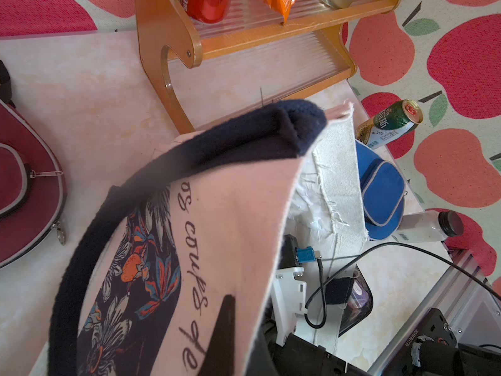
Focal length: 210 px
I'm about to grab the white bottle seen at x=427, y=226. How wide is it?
5.5 centimeters, roughly.
